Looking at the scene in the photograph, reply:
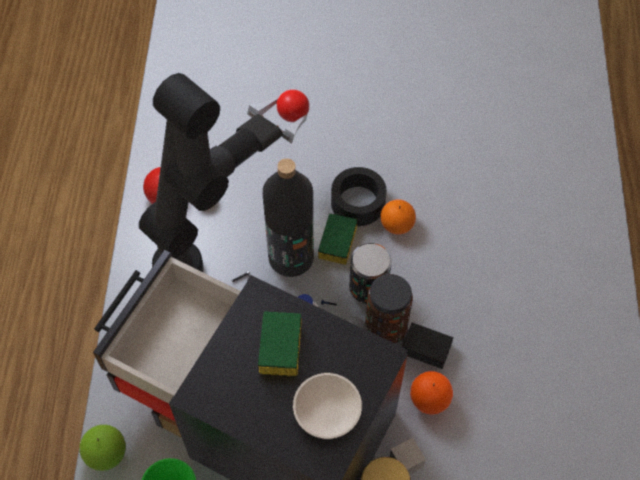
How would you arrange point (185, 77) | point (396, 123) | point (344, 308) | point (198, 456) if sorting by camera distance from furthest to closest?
point (396, 123)
point (344, 308)
point (198, 456)
point (185, 77)

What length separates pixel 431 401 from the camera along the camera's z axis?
1664 mm

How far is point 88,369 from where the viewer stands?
244.5 cm

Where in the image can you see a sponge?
(337, 239)

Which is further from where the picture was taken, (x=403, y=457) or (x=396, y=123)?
(x=396, y=123)

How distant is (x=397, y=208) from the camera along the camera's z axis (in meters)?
1.854

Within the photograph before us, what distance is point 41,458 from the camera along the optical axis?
2.331m

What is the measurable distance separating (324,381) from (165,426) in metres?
0.371

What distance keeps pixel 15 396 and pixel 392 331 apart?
114.0cm

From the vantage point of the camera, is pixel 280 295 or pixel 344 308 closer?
pixel 280 295

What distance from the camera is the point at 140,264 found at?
1.864 meters

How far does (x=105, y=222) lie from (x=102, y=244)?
69mm

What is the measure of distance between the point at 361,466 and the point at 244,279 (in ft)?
1.514

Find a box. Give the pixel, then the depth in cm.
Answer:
[427,345], 174.6 cm

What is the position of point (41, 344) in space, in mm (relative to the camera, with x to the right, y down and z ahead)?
(-711, 267, 2479)

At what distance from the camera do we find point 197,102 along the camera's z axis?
148.1cm

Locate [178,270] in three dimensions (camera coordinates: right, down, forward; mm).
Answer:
(-234, 50, 1607)

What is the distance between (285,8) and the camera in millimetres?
2191

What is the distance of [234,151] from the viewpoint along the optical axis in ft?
5.366
